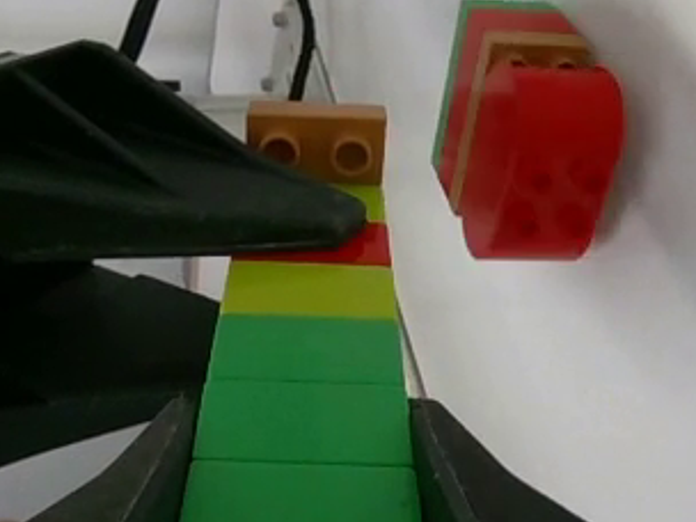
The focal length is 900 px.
**Which one's further back, pixel (312, 497) or pixel (333, 90)?**
pixel (333, 90)

**How far off is pixel (374, 207) from whoever took this picture, in centimetres? Just the number.**
19

**Less than 40 cm from the camera: is that where pixel (612, 408) is? True or false?**
True

**What's the depth of pixel (662, 504) in this frame, in centimetres? Just the number.**
27

**what depth is pixel (582, 317) at
(Unit: centimetres) Just the number.**
30

**So how far away from us is pixel (385, 95) in this picture, in centimetres? Just the number.**
47

**Say how far pixel (374, 207) is from pixel (582, 317). (Unit: centimetres) Just the number.**
14

